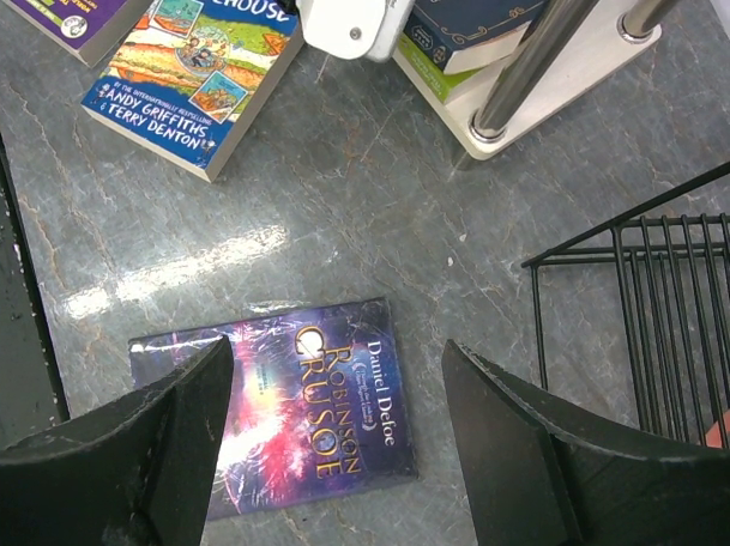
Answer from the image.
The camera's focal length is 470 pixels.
Please find the distance between the purple book @ x=86, y=26 and the gripper's fingertips.
[1] 234 millimeters [2] 438 millimeters
2

